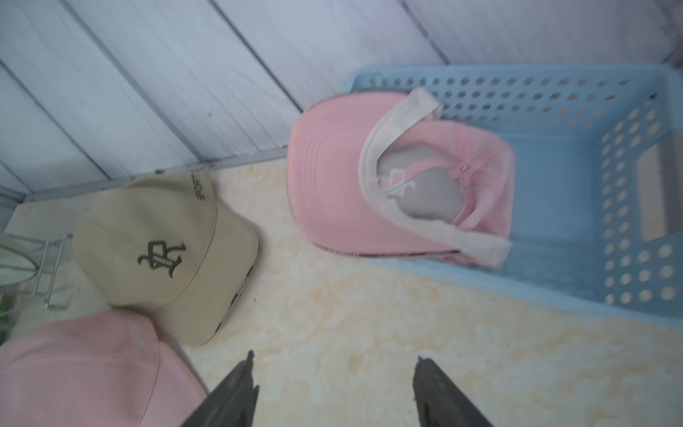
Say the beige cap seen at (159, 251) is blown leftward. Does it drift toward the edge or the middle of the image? The edge.
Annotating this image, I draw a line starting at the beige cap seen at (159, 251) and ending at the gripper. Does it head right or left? Right.
